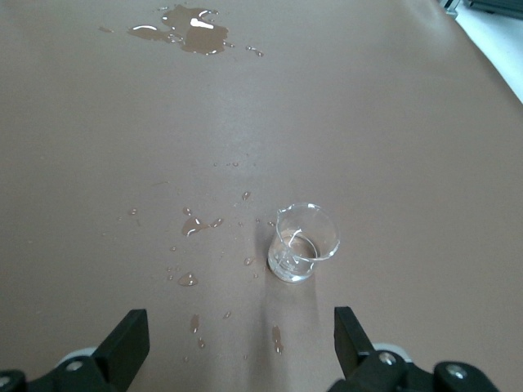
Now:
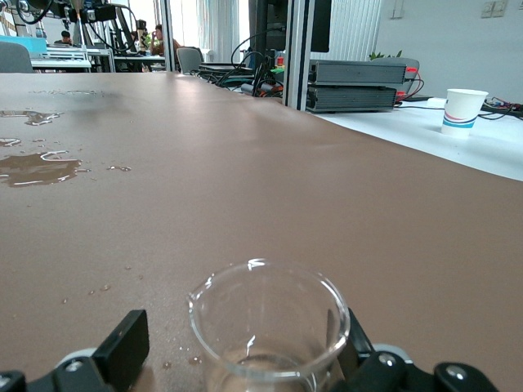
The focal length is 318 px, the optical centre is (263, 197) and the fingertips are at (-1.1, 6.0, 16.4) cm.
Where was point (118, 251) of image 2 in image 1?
[244, 139]
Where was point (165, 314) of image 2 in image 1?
[262, 193]
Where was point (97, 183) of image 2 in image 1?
[238, 64]
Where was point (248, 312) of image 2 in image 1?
[302, 220]
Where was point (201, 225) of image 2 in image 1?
[299, 137]
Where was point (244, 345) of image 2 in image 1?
[294, 232]
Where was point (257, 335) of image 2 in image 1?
[302, 229]
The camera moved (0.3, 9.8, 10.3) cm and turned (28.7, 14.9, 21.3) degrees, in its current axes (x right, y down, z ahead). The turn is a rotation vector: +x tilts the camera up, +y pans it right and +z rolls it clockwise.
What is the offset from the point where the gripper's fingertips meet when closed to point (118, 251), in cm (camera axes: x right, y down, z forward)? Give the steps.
Match in image 1: (244, 139)
Lens distortion: small
Corrected for the turn = (244, 139) rotated by (-28.7, -14.9, -21.3) degrees = (165, 330)
Shift in y = 330 - 251 = 79 px
Pixels from centre = 330 - 197 = 133 px
Depth = (focal length × move down - pixels from centre × move ahead) / shift = (318 × 9.8 - 133 × 10.3) / 79 = (3116.4 - 1369.9) / 79 = 1746.5 / 79 = 22.1 cm
Right of the camera ≈ -10.2 cm
Down from the camera ≈ 3.9 cm
From the fingertips = (right, down, depth) - fingertips = (-10.2, 3.9, 22.1) - (-1.1, 6.0, 16.4) = (-9.1, -2.1, 5.7) cm
Between the fingers? no
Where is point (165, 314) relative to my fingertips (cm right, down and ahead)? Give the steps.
Match in image 1: (262, 193)
Lens distortion: small
Corrected for the turn = (262, 193) rotated by (-28.7, -14.9, -21.3) degrees = (204, 384)
Shift in y = 384 - 314 = 70 px
Pixels from centre = 384 - 197 = 187 px
Depth = (focal length × move down - pixels from centre × move ahead) / shift = (318 × 9.8 - 187 × 10.3) / 70 = (3116.4 - 1926.1) / 70 = 1190.3 / 70 = 17.0 cm
Right of the camera ≈ -5.3 cm
Down from the camera ≈ 6.4 cm
From the fingertips = (right, down, depth) - fingertips = (-5.3, 6.4, 17.0) - (-1.1, 6.0, 16.4) = (-4.2, 0.4, 0.6) cm
Between the fingers? maybe
